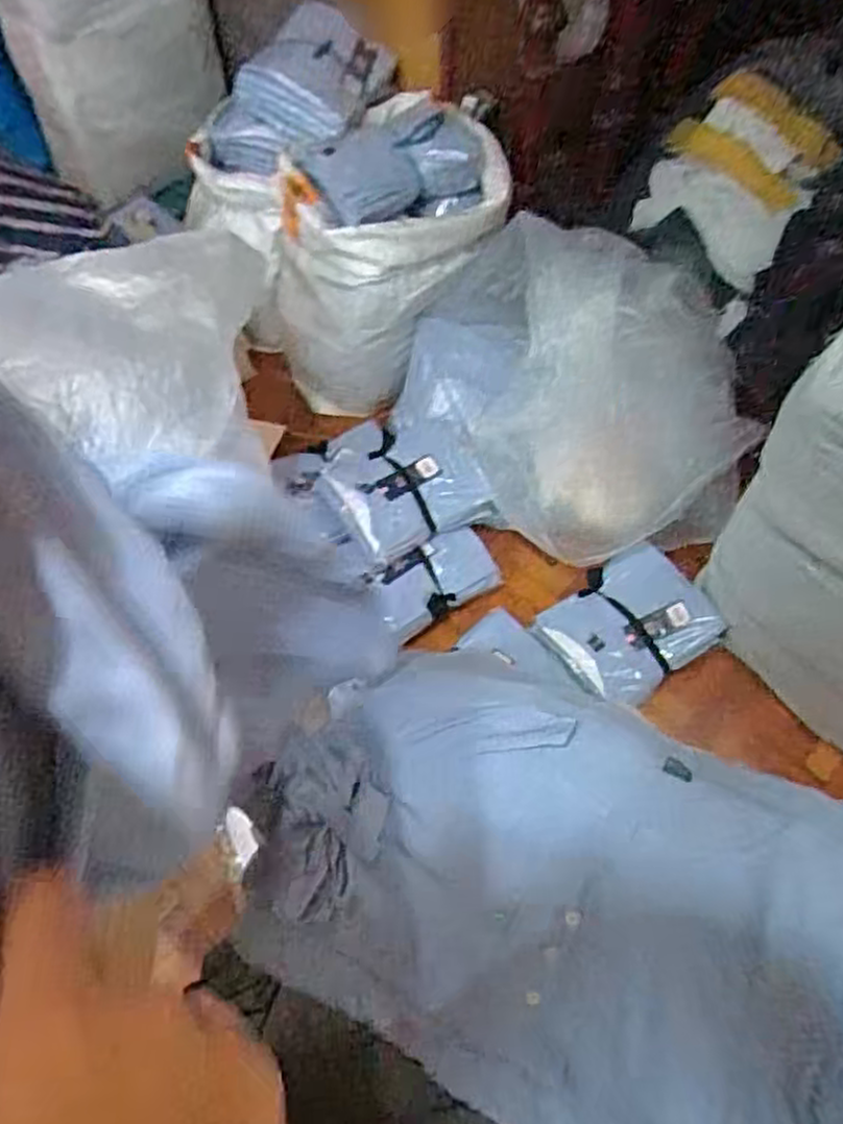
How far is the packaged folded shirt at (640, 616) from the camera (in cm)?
132.9
